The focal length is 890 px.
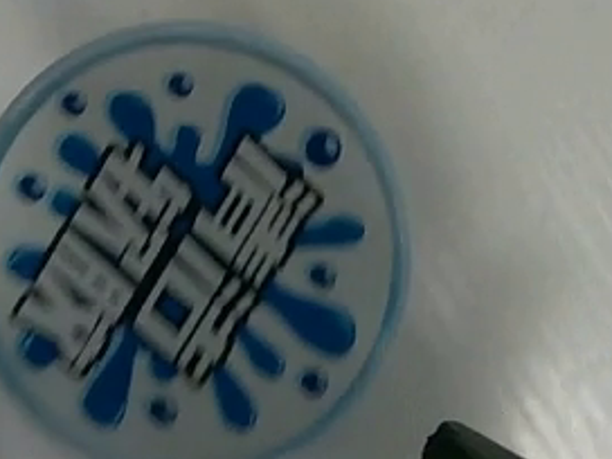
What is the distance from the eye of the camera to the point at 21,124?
122 mm

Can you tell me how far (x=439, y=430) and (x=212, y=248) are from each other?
5.2cm

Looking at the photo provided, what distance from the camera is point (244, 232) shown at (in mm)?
121

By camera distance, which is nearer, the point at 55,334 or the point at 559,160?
the point at 55,334

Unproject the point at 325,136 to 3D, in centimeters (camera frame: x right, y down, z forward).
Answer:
(0.2, -1.2, 12.1)

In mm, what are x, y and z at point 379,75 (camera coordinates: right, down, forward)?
(14, -31, 188)

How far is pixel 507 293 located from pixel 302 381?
0.258ft

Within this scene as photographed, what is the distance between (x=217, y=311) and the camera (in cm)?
12.1

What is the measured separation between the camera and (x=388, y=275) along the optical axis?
0.120 metres

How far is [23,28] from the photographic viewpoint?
19.2cm

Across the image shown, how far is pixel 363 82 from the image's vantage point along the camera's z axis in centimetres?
18.8

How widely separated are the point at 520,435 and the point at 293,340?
8.5 cm

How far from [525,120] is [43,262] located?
106 mm

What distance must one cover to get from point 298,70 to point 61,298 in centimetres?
4.5

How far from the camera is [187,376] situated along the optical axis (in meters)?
0.121

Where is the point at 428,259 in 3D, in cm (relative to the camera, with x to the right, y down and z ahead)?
(2.5, 0.7, 18.7)

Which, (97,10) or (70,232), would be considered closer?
(70,232)

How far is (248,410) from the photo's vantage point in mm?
120

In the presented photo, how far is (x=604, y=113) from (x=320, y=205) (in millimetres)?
89

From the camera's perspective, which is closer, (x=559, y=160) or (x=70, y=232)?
(x=70, y=232)

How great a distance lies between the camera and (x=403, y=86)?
18.8 centimetres
